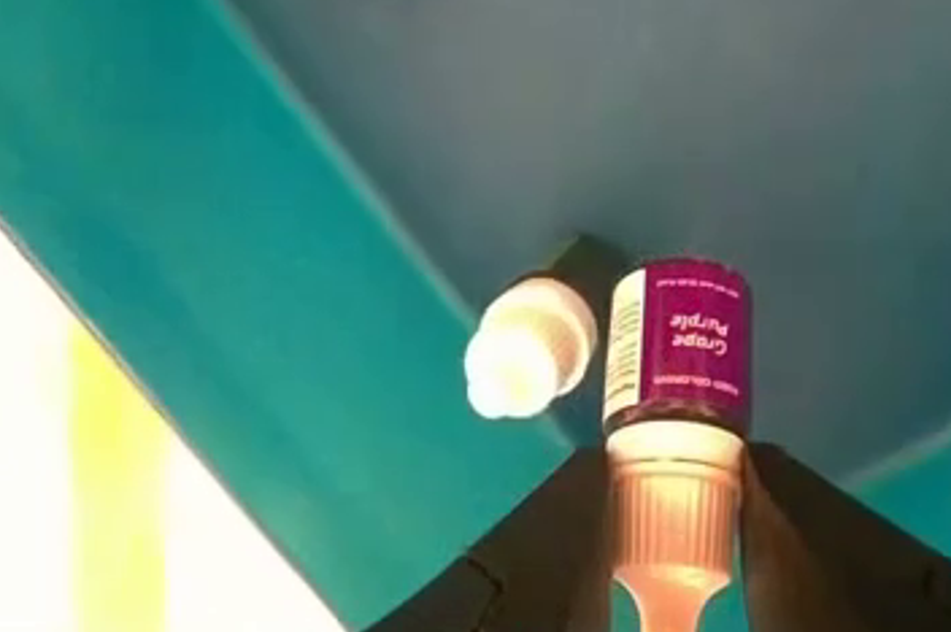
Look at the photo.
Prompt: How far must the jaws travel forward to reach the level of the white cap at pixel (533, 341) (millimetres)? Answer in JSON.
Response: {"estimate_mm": 19}

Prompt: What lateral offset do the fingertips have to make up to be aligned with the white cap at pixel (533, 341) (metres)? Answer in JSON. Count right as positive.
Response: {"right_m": -0.020}

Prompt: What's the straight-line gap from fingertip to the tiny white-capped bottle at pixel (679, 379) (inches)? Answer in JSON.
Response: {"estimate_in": 0.6}

